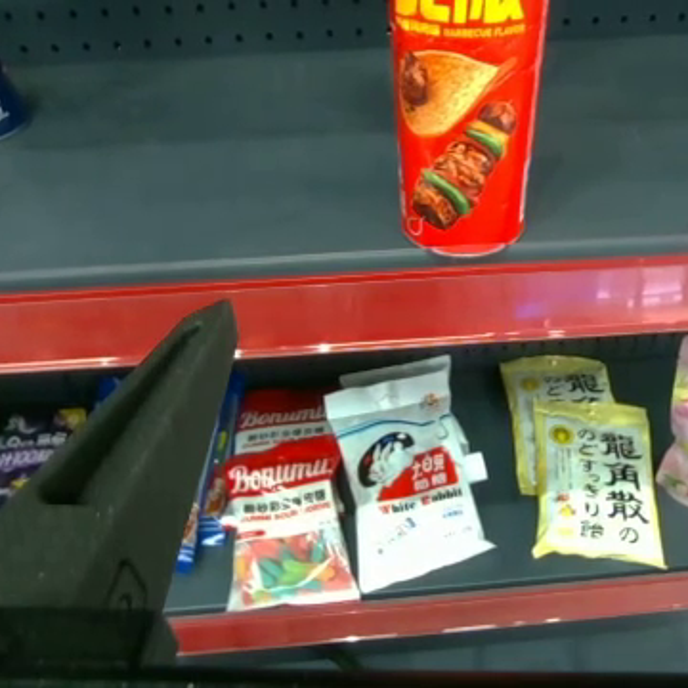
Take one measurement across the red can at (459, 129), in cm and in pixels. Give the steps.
True size ~ 6.0 cm
Edge pixels: (398, 129), (534, 129)
Size in pixels = 534 - 398 = 136 px
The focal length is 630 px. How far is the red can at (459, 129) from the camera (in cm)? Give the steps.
Distance from the camera = focal length * true size / size in pixels = 630 * 6.0 / 136 = 27.8 cm
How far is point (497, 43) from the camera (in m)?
0.24
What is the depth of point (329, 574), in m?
0.63
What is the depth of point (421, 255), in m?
0.32
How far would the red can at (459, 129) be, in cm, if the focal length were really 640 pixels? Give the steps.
Distance from the camera = focal length * true size / size in pixels = 640 * 6.0 / 136 = 28.2 cm
